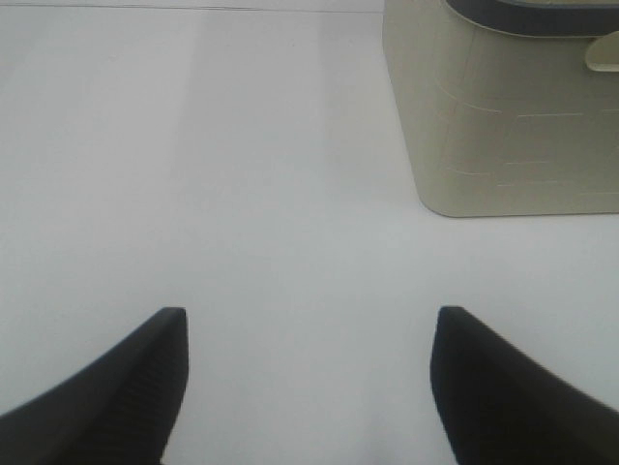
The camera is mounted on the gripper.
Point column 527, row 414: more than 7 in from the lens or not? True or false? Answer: false
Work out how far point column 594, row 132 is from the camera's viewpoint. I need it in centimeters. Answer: 36.5 cm
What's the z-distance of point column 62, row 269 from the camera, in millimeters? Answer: 407 mm
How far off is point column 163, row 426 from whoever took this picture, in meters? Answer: 0.103 m
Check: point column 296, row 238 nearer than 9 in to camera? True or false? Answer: false
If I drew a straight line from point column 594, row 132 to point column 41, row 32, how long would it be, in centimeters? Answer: 65.1 cm
